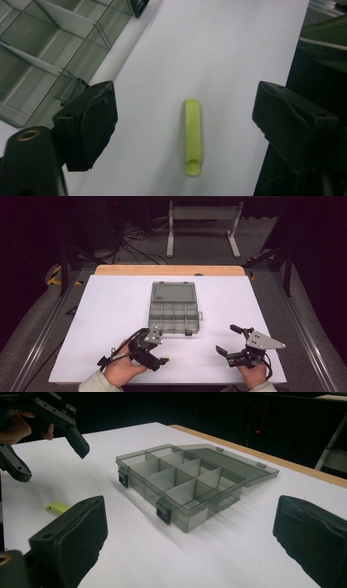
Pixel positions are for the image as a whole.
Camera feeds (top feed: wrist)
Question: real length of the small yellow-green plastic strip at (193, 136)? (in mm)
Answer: 68

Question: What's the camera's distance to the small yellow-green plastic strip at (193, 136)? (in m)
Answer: 0.154

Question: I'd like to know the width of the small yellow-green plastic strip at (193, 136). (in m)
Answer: 0.014

